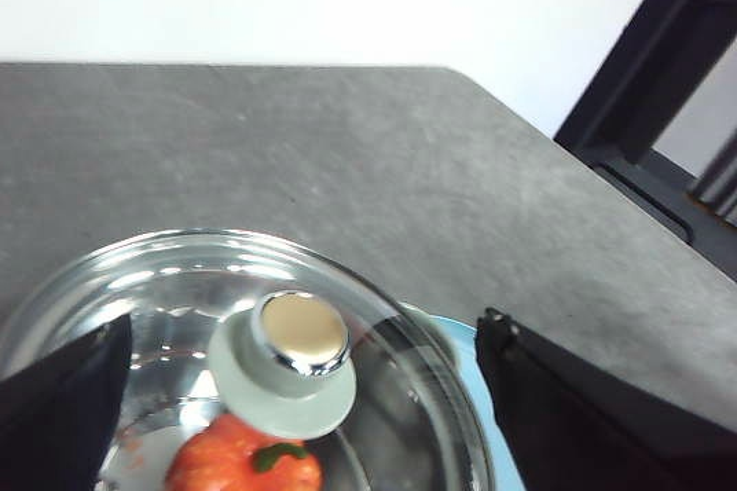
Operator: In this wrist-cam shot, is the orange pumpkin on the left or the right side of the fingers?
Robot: left
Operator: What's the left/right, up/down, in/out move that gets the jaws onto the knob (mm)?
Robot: left: 4 millimetres; down: 77 millimetres; forward: 109 millimetres
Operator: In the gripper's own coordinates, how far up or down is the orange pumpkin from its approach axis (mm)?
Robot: down: 159 millimetres
